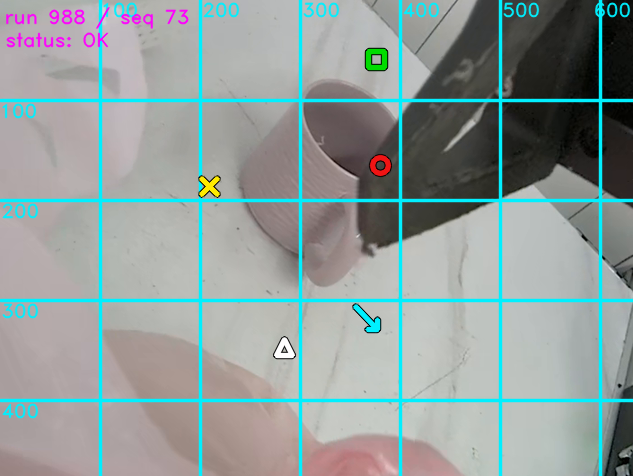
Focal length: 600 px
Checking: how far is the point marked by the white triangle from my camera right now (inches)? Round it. 16
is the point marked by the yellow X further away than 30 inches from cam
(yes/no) no
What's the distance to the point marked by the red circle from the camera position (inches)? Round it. 4
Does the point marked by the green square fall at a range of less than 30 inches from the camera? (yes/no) yes
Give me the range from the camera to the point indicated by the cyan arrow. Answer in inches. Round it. 18
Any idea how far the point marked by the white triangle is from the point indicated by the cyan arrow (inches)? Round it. 3
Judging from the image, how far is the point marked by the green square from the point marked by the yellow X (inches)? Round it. 11
